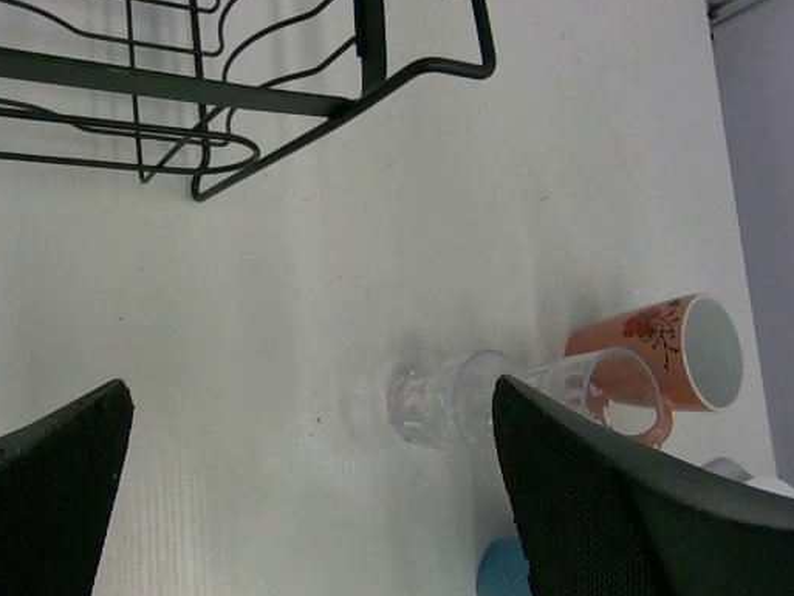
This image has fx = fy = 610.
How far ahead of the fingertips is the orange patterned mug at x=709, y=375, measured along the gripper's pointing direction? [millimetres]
about 164 millimetres

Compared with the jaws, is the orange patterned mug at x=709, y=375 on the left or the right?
right

